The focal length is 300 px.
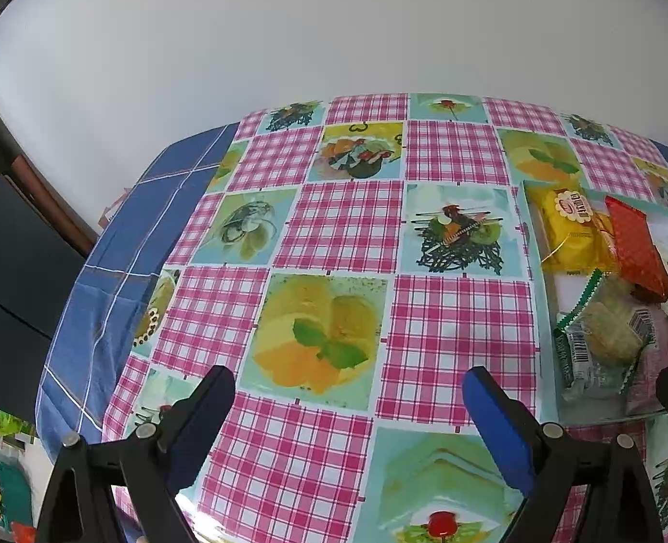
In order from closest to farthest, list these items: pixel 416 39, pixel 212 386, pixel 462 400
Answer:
pixel 212 386
pixel 462 400
pixel 416 39

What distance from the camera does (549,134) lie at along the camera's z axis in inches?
11.96

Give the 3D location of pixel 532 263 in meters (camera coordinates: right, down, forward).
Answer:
(0.173, -0.009, 0.216)

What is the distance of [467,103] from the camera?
1.198 feet

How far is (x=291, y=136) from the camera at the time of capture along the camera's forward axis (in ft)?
1.37

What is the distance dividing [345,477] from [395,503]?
0.133 ft

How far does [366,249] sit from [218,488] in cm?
25.3

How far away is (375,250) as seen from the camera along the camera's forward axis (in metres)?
0.28

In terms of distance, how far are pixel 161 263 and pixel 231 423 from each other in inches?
9.63

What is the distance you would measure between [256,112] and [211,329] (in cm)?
40.6

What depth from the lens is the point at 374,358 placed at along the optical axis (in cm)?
22.1

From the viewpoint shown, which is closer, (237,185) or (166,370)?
(166,370)

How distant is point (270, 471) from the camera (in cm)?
18.1

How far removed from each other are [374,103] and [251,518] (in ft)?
1.71

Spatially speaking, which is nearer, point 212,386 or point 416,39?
point 212,386

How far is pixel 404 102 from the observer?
39.1 centimetres

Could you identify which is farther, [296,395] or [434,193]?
[434,193]

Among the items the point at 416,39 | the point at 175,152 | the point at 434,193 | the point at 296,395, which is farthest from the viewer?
the point at 175,152

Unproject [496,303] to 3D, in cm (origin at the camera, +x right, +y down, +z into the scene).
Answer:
(13.4, 2.5, 21.8)

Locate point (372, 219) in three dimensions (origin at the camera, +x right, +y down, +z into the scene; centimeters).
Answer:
(3.9, -5.4, 30.1)

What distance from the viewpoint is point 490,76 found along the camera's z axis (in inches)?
13.53

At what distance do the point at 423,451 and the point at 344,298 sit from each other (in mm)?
143

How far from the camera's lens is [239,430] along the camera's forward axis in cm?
20.8
